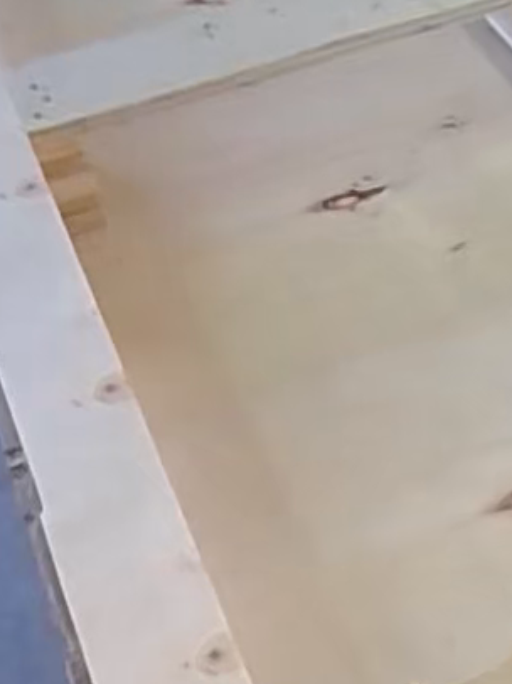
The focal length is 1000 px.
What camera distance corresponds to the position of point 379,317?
63.1 cm

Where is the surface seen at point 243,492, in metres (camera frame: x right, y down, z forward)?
(-0.006, 0.085, 0.563)

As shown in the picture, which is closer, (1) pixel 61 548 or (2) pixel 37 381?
(1) pixel 61 548

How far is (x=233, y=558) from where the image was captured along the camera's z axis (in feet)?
1.766

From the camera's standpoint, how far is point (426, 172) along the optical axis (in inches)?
27.76

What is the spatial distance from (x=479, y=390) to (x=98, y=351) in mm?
226

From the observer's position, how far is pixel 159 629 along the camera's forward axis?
434mm

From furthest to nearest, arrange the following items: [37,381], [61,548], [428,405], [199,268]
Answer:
[199,268] → [428,405] → [37,381] → [61,548]

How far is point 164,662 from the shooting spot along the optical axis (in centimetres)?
42.6

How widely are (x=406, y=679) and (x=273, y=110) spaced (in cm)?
38.4

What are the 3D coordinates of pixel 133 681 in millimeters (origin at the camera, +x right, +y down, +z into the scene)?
(-51, 144, 425)

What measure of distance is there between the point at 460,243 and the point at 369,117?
0.396ft

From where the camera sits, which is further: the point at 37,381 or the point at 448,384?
the point at 448,384

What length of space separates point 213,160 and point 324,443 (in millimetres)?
224

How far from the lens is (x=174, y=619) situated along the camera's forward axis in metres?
0.435

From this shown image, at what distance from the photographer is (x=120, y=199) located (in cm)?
70.4

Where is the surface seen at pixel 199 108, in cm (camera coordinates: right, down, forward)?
(-3.5, -15.2, 66.5)

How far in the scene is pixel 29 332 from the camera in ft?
1.740

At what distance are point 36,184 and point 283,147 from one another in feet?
0.629

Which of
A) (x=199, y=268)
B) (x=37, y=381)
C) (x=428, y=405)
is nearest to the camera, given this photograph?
(x=37, y=381)

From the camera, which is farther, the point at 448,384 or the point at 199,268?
the point at 199,268

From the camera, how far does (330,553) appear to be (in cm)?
53.3

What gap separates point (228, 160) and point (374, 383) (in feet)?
0.650
